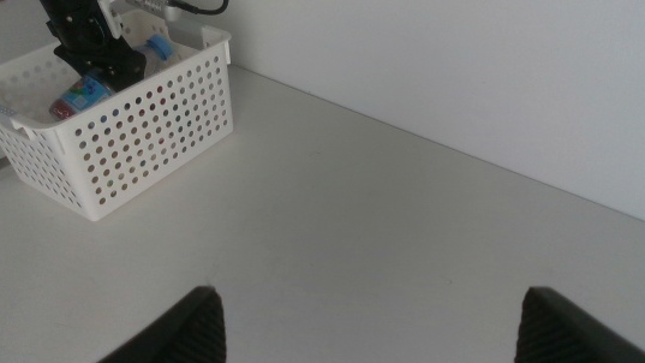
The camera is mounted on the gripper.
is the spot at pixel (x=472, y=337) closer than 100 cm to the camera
Yes
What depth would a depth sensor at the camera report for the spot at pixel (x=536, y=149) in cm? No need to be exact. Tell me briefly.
64 cm or so.
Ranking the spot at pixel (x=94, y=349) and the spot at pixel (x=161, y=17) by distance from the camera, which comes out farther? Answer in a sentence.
The spot at pixel (x=161, y=17) is farther.
